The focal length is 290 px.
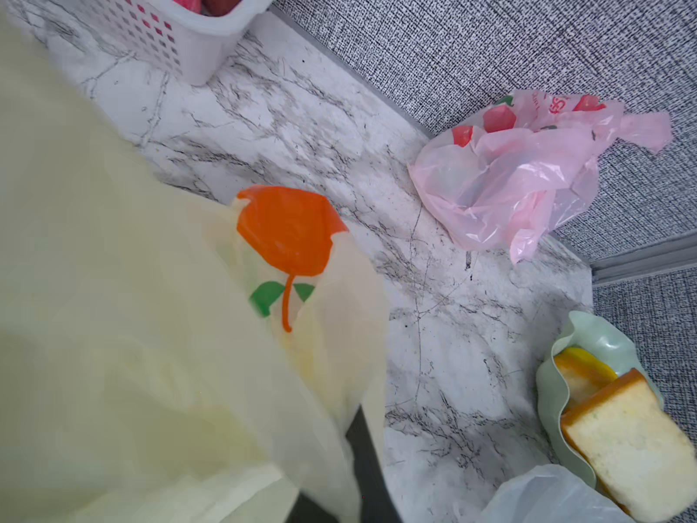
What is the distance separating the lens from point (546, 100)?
0.355 metres

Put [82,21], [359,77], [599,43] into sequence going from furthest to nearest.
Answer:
[359,77]
[599,43]
[82,21]

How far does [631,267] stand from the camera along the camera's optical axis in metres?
0.539

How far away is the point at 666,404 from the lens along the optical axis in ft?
1.550

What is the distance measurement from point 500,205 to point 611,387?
23.3 cm

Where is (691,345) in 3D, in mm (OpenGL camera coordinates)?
(551, -125, -484)

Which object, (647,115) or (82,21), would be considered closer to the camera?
(82,21)

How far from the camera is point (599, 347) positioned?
0.446m

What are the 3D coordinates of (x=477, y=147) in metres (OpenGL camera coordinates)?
(0.153, 0.127, -0.348)

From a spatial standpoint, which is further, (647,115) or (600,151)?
(647,115)

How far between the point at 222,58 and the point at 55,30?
0.152 metres

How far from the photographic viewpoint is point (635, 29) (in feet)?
1.042

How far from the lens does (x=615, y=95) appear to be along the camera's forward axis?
36.5 cm

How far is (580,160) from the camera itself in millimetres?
308

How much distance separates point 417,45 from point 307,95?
0.541 feet

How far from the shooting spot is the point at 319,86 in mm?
410

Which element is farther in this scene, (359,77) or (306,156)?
(359,77)

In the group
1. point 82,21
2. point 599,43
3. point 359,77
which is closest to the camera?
point 82,21

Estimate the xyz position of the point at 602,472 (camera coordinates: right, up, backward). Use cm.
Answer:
(27.3, -21.1, -32.5)

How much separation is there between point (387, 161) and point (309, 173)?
0.432 feet

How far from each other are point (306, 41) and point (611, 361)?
634 mm

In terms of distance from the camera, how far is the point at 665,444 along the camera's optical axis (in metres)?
0.324

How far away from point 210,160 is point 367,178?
0.196 m
